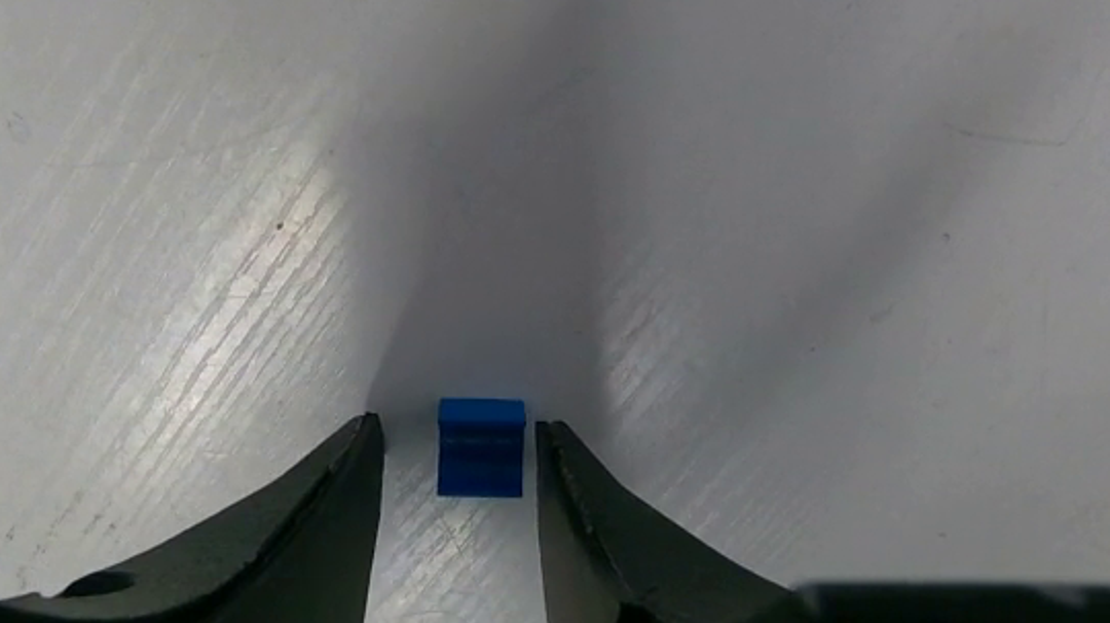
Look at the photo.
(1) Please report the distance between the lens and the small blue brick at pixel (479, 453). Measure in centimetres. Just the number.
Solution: 15
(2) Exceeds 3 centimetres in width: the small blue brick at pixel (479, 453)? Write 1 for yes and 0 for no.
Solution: 0
